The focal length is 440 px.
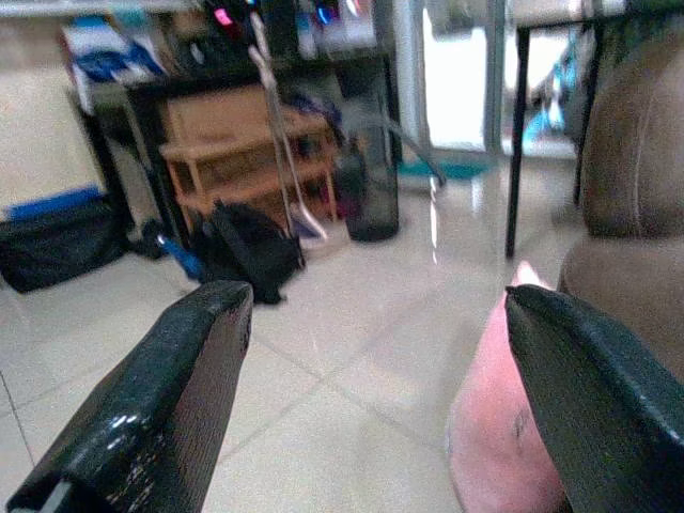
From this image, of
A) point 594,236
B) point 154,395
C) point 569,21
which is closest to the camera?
point 154,395

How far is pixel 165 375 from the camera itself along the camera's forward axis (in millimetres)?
62

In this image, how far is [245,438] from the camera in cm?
90.9

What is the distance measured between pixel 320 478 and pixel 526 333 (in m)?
0.823

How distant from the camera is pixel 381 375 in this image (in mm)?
1015

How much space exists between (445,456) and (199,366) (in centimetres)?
85.3

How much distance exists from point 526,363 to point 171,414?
0.073m

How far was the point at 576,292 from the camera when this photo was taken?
62.3 centimetres

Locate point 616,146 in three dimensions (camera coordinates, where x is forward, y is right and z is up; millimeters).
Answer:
(638, 402, 163)

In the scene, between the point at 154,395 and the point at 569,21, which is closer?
the point at 154,395

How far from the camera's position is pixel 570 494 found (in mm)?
78

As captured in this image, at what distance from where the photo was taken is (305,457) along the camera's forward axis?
852 mm

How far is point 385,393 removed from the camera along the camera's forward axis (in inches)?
37.97

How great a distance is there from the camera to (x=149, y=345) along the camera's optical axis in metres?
0.068

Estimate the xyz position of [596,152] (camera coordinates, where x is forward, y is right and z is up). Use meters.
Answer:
(0.655, 0.383, 0.159)

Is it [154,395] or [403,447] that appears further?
[403,447]

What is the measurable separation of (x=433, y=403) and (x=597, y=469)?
2.982ft

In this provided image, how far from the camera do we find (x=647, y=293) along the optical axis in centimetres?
55.4

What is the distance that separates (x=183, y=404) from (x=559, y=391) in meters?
0.066

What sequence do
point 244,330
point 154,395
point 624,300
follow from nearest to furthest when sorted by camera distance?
point 154,395 → point 244,330 → point 624,300

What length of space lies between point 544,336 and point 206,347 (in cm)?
6.4

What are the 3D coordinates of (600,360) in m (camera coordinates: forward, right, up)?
(0.068, 0.040, -0.016)

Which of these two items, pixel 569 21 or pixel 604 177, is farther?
pixel 569 21
